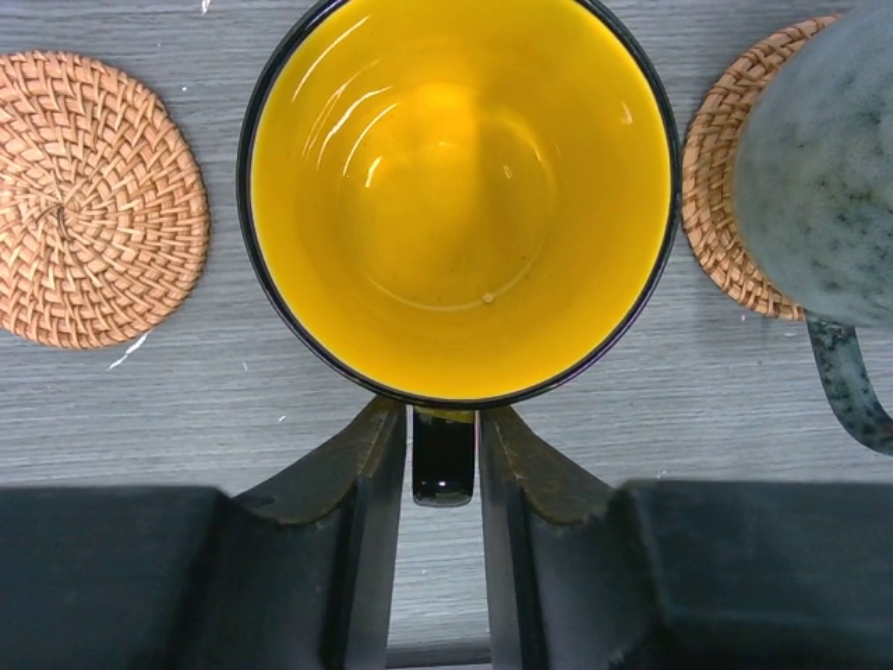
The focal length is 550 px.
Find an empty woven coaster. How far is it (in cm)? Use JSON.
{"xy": [91, 196], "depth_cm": 18.4}
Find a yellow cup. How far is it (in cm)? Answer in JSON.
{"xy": [461, 196], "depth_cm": 15.5}
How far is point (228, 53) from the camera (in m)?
0.183
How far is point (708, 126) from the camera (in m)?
0.193
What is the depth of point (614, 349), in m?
0.214
